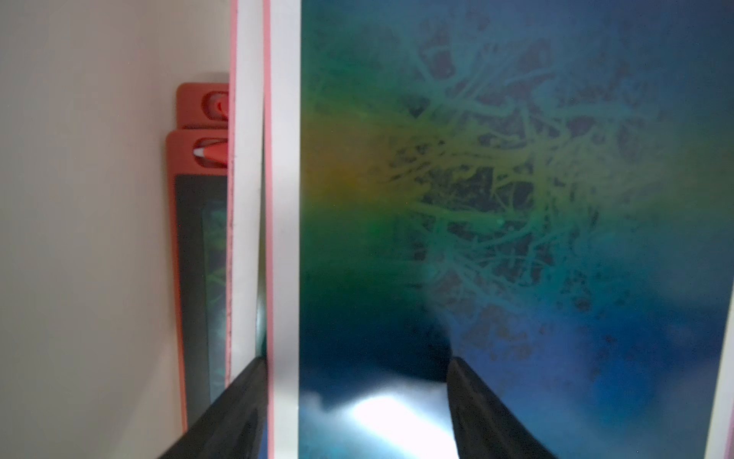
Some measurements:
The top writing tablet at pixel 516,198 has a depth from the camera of 8.7 centimeters.
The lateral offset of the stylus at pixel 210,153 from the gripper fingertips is 6.2 centimeters left.
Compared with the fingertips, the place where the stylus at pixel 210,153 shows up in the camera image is higher.
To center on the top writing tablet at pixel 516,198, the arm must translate right.
